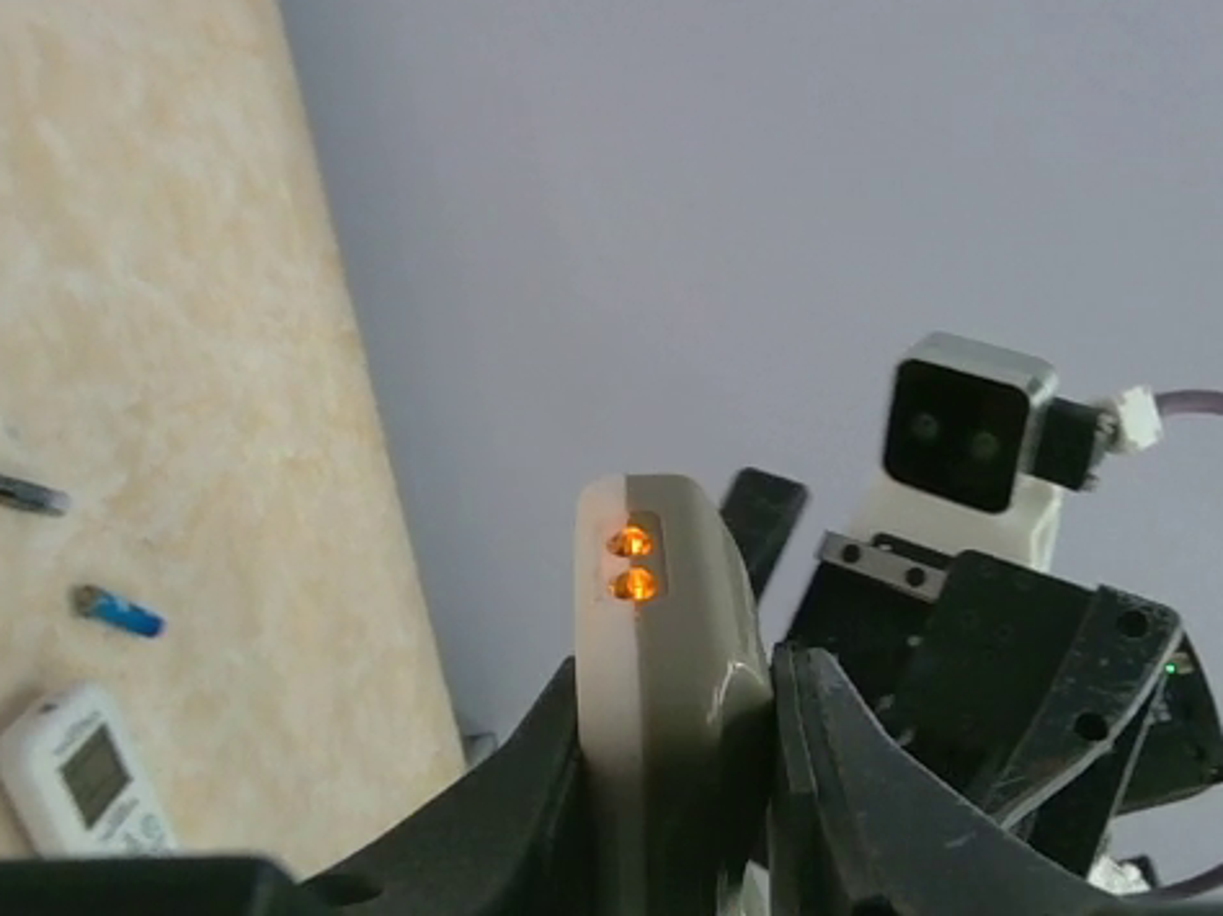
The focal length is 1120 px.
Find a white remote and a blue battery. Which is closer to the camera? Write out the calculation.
White remote: pixel (65, 759), depth ≈ 35.9 cm
Blue battery: pixel (109, 607), depth ≈ 42.0 cm
Compare the depths: 35.9 < 42.0
Closer to the camera: white remote
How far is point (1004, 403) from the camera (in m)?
0.31
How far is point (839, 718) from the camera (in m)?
0.12
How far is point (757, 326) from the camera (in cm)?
80.0
